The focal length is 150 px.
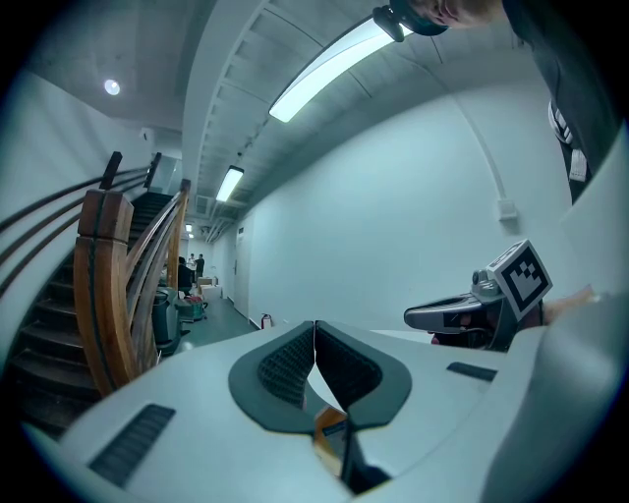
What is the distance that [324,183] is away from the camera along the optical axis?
1.34 metres

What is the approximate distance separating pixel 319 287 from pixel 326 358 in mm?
1196

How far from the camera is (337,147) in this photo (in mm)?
1254

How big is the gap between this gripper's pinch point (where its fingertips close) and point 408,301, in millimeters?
847

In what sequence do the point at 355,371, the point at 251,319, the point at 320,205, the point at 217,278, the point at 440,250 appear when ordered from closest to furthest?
the point at 355,371, the point at 440,250, the point at 320,205, the point at 251,319, the point at 217,278

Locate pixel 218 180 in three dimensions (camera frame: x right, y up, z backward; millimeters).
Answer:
(-1802, 1298, -2453)

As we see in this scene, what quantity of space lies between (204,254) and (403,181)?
5.42m

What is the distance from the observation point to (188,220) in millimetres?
3772

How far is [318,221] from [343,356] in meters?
1.31

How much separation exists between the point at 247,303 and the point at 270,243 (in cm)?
140.2

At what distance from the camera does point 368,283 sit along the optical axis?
0.93m

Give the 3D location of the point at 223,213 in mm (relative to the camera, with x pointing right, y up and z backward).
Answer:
(-2478, 949, -3758)

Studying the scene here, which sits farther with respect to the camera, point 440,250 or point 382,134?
point 382,134

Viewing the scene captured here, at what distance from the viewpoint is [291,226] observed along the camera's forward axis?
1.68 m

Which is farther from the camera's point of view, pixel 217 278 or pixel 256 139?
pixel 217 278

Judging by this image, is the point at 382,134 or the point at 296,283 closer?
the point at 382,134

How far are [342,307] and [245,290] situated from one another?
2273 millimetres

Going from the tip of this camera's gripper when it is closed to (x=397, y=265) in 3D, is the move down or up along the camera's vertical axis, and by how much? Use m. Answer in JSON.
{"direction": "down", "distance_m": 0.053}

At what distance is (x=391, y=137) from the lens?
33.45 inches

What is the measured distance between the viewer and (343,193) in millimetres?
1158

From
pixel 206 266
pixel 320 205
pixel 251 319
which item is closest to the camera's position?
pixel 320 205

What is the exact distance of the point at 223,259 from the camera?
4504 millimetres

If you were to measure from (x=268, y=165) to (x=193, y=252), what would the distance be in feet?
12.70

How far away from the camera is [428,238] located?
68.2 centimetres

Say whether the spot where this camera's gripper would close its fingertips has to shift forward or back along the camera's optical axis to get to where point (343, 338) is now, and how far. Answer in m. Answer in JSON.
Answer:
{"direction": "back", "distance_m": 0.031}

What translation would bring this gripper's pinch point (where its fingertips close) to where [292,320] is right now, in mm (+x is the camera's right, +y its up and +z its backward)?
(-224, -737, -1394)

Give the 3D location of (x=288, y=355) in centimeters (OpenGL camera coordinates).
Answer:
(-1.4, -6.2, -7.4)
